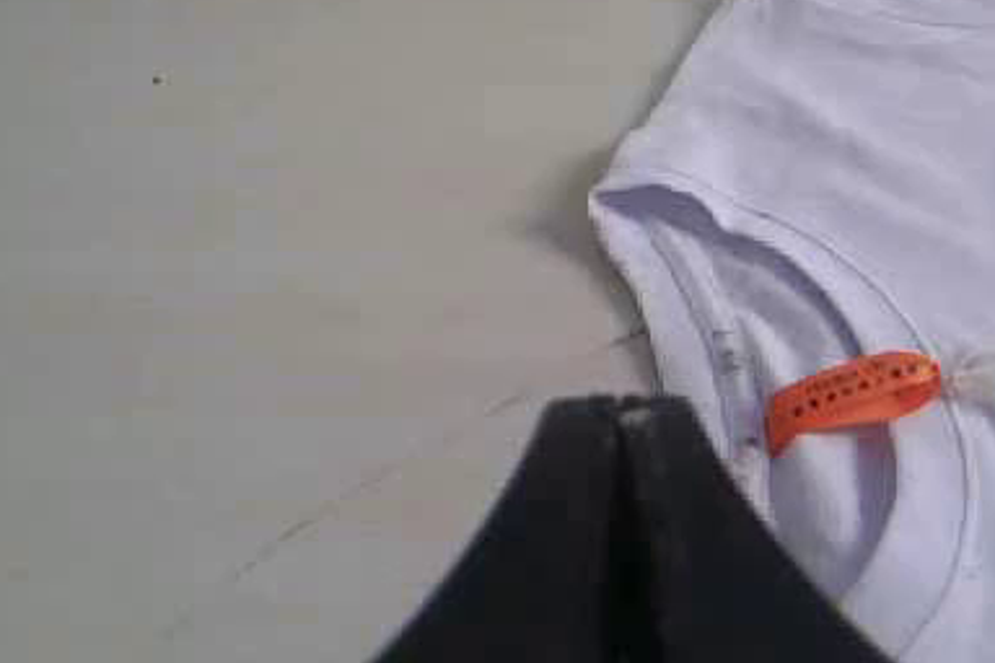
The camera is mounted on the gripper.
(1) Is the orange tag on the left or right of the gripper as seen in the photo?
A) right B) left
Solution: A
(2) tcp to the orange tag along the approach axis, how far
A) 64 centimetres B) 43 centimetres C) 20 centimetres D) 30 centimetres
Solution: C
